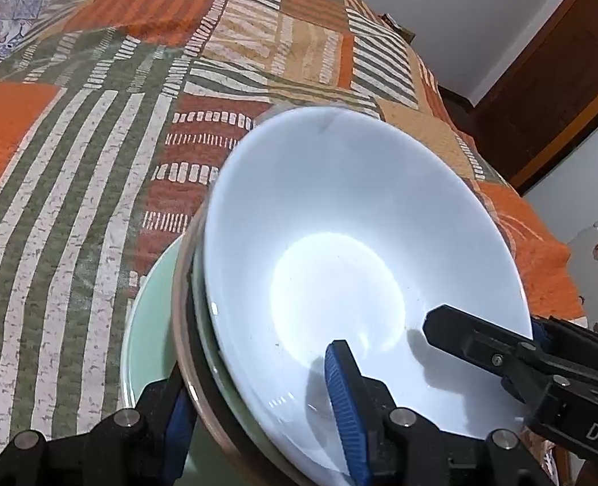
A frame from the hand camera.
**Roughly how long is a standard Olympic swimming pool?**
An Olympic swimming pool is 50 metres long.

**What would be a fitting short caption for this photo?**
Gripper at a stack of dishes

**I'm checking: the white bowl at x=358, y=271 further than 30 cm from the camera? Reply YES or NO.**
NO

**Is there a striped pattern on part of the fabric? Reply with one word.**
Yes

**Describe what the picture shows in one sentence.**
A black gripper reaches around a tilted stack of dishes, with a shiny white bowl in front, over a patterned patchwork-style cloth in orange, green and cream.

